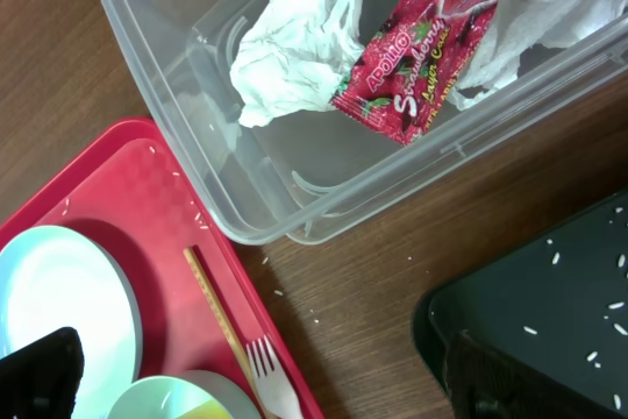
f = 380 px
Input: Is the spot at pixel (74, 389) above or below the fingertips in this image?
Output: below
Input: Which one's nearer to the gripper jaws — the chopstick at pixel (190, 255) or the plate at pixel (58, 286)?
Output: chopstick
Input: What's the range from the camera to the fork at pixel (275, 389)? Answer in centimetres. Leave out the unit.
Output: 25
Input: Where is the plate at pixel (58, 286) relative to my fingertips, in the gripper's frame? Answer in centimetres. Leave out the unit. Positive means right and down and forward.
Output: [-18, 13, 20]
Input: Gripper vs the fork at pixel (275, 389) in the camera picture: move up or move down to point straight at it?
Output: down
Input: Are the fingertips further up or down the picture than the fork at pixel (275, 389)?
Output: up
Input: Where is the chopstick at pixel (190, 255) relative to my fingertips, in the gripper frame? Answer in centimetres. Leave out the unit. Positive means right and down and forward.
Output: [-6, 8, 17]
